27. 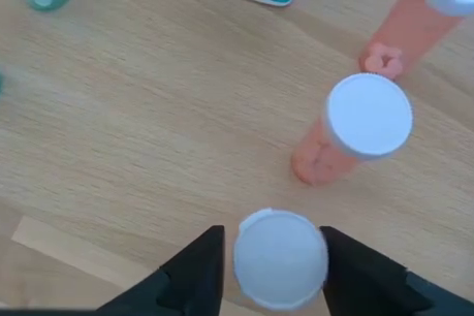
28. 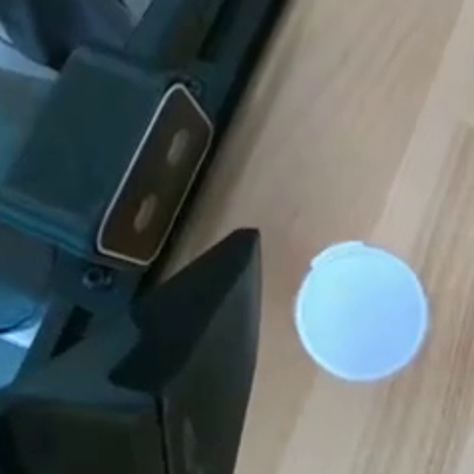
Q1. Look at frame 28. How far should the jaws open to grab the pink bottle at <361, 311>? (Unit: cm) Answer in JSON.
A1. {"value_cm": 2.7}

